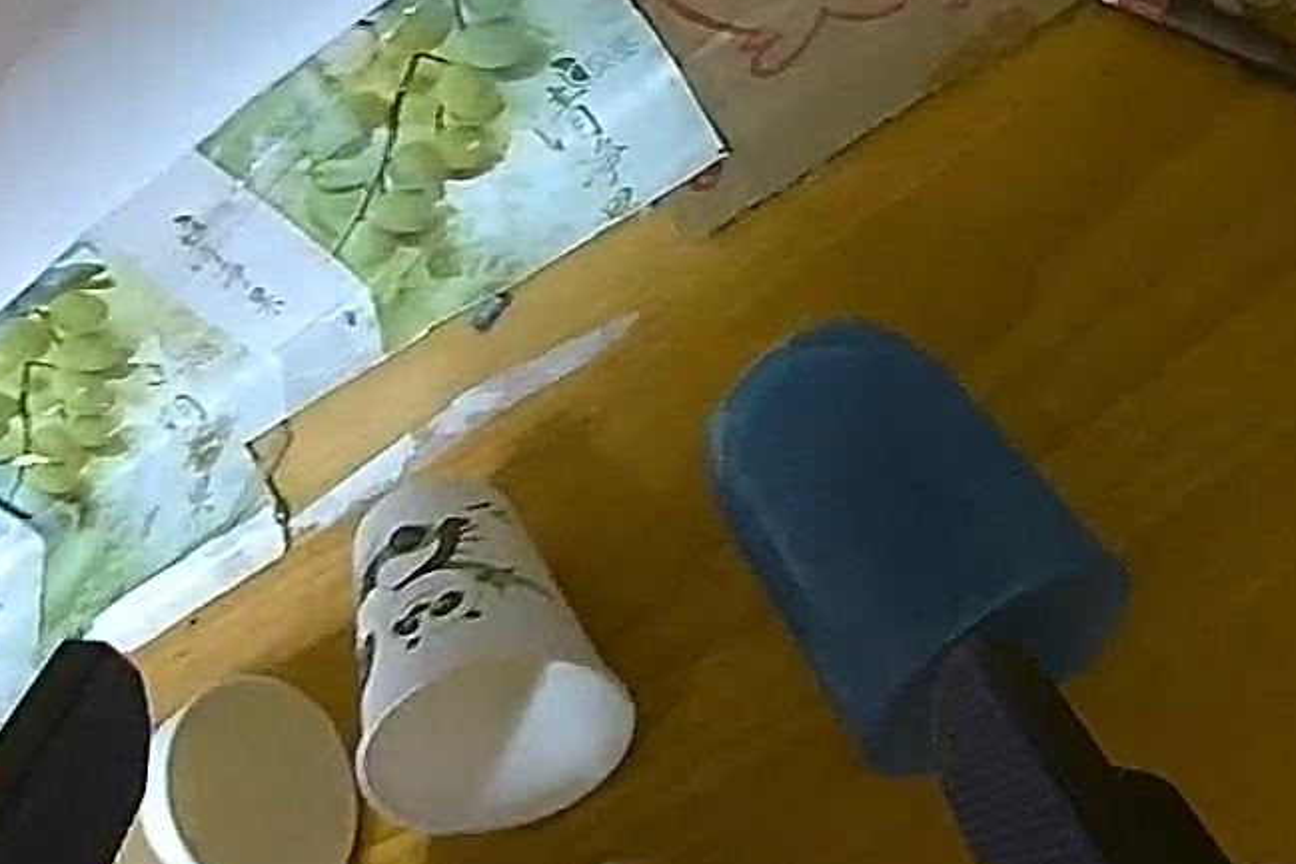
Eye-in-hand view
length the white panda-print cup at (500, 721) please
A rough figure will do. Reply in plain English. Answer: Maybe 0.10 m.
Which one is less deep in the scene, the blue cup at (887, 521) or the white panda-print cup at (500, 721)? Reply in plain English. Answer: The blue cup is nearer the lens.
